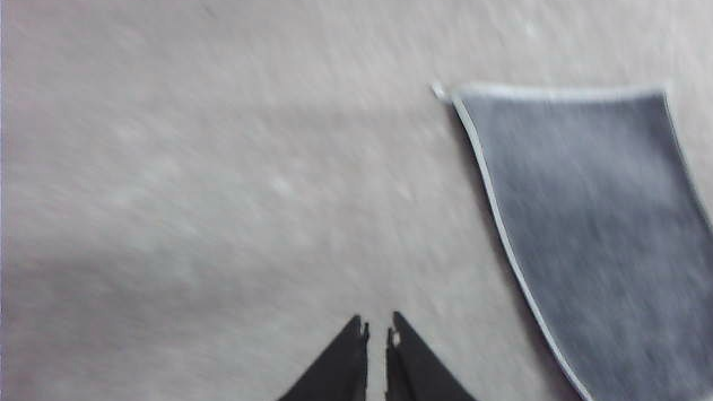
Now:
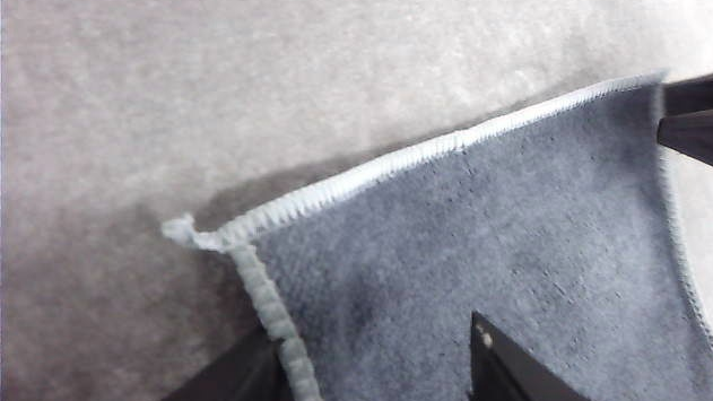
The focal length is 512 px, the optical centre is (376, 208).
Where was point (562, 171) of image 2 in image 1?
[602, 126]
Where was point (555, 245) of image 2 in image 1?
[595, 154]
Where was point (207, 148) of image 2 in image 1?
[446, 76]
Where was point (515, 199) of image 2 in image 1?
[572, 128]
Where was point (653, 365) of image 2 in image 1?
[664, 233]
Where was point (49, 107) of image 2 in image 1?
[406, 56]
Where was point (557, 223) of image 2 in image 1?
[597, 146]
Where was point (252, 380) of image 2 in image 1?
on the gripper
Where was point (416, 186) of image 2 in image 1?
[521, 108]
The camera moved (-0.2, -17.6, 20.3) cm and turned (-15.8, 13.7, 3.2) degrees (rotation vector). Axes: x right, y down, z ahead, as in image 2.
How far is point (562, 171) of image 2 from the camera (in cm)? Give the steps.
In image 1: (602, 126)
Lens distortion: small
Without the rotation = (602, 126) rotated by (15.8, -13.7, -3.2) degrees = (471, -28)
Shift in y = -28 - 171 = -199 px
Pixels from centre = -28 - 208 = -236 px
Depth = (focal length * move down - pixels from centre * move ahead) / shift = (512 * (-17.6) - (-236) * 20.3) / (-199) = (-9011.2 - (-4790.8)) / (-199) = -4220.4 / (-199) = 21.2 cm
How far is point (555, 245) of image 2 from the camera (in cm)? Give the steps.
In image 1: (595, 154)
Lens distortion: small
Without the rotation = (595, 154) rotated by (15.8, -13.7, -3.2) degrees = (464, 3)
Shift in y = 3 - 245 = -242 px
Pixels from centre = 3 - 208 = -205 px
Depth = (focal length * move down - pixels from centre * move ahead) / shift = (512 * (-17.6) - (-205) * 20.3) / (-242) = (-9011.2 - (-4161.5)) / (-242) = -4849.7 / (-242) = 20.0 cm
